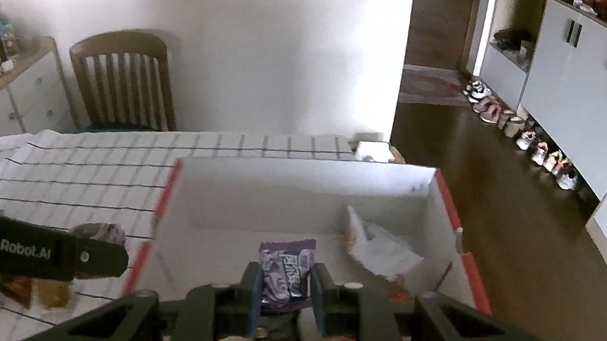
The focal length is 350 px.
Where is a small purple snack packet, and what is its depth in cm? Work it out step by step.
Position in the image: (288, 262)
Endpoints: (287, 242), (291, 310)
Apparent span = sqrt((291 - 287)**2 + (310 - 242)**2) = 68 px
Actual span ~ 2.7 cm
Depth = focal length * actual span / apparent span = 350 * 2.7 / 68 = 13.9 cm
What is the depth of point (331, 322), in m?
0.095
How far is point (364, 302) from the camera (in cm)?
8.8
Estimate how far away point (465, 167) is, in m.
1.750
